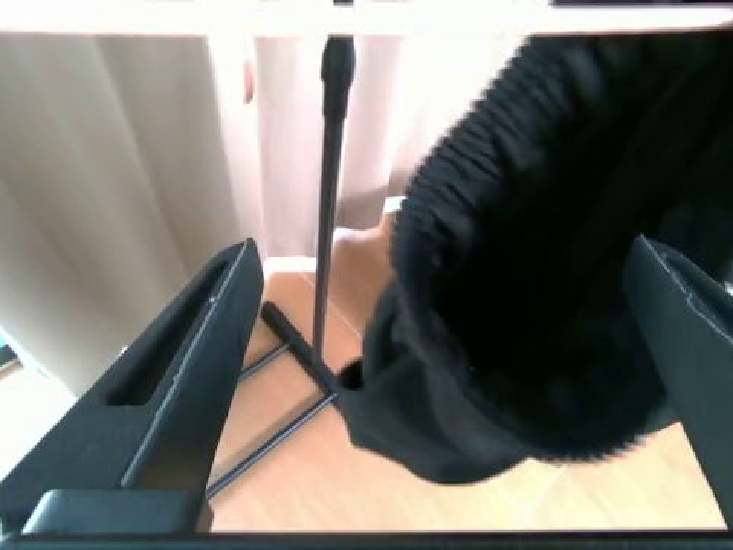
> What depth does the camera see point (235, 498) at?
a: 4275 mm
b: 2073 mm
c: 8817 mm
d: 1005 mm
d: 1005 mm
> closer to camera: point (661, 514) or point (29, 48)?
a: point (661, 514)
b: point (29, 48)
b: point (29, 48)
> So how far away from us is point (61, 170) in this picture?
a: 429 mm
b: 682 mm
b: 682 mm
